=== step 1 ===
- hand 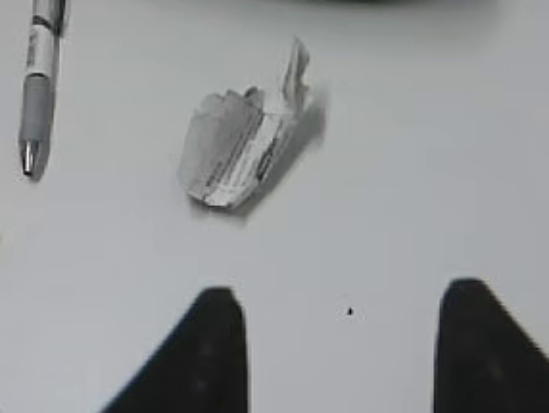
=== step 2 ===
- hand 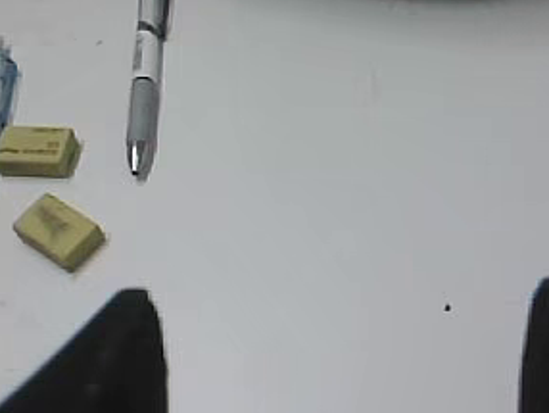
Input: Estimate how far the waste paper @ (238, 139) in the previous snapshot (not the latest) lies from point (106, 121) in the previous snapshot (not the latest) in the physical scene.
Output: Roughly 65 mm in a straight line.
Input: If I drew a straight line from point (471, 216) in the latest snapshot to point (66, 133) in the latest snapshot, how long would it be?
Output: I get 182 mm.
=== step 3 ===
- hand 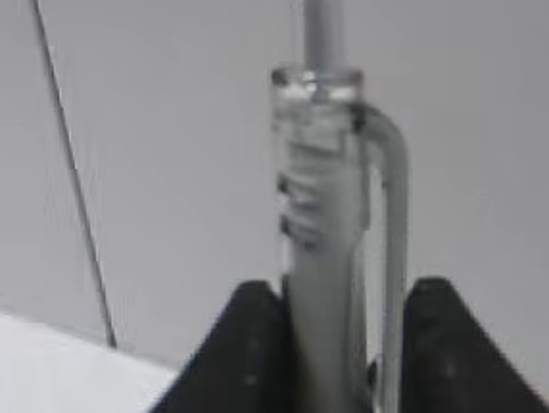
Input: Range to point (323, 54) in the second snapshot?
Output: I'd estimate 454 mm.
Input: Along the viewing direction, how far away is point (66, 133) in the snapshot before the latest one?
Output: About 428 mm.
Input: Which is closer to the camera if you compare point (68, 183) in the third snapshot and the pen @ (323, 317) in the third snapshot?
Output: It's the pen @ (323, 317) in the third snapshot.
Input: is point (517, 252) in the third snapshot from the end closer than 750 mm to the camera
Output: yes
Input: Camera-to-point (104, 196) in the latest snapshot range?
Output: It's 413 mm away.
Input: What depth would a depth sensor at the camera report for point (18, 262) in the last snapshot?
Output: Approximately 476 mm.
